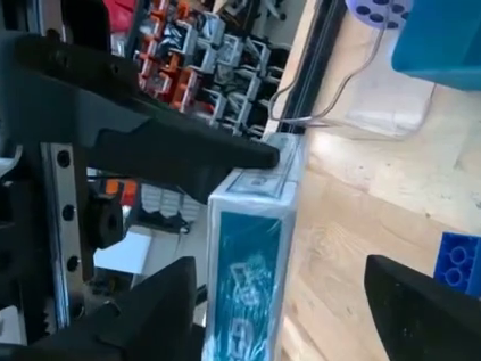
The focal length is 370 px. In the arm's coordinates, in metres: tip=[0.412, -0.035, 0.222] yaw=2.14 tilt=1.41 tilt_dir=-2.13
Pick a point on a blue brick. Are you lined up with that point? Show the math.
Blue brick: at (467, 252)
Going straight down, the gripper lands: right of the image
Error right in the image ≈ -0.060 m
Error up in the image ≈ 0.095 m
Image right, in the arm's axes = (cos(yaw), sin(yaw)) = (cos(2.14), sin(2.14)) = (-0.539, 0.842)
Image up, in the arm's axes = (-sin(yaw), cos(yaw)) = (-0.842, -0.539)
Move = error right × image right + error up × image up = -0.060 × (-0.539, 0.842) + 0.095 × (-0.842, -0.539) = (-0.048, -0.102) m
Goal = tip + move = (0.412, -0.035) + (-0.048, -0.102) = (0.364, -0.137) m
Length of the move = √((-0.048)² + (-0.102)²) = 0.113 m
Lined up (within 0.02 m)? 0.113 ≥ 0.02, so no
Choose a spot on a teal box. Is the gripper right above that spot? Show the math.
Teal box: at (254, 200)
Going straight down, the gripper lands: right of the image
Error right in the image ≈ 0.030 m (as if seen from straight overhead; perspective puts the point's pixel left of the landing spot)
Error up in the image ≈ -0.006 m
Image right, in the arm's axes = (cos(yaw), sin(yaw)) = (cos(2.14), sin(2.14)) = (-0.539, 0.842)
Image up, in the arm's axes = (-sin(yaw), cos(yaw)) = (-0.842, -0.539)
Move = error right × image right + error up × image up = 0.030 × (-0.539, 0.842) + (-0.006) × (-0.842, -0.539) = (-0.011, 0.028) m
Goal = tip + move = (0.412, -0.035) + (-0.011, 0.028) = (0.401, -0.007) m
Length of the move = √((-0.011)² + 0.028²) = 0.030 m
Lined up (within 0.02 m)? 0.030 ≥ 0.02, so no
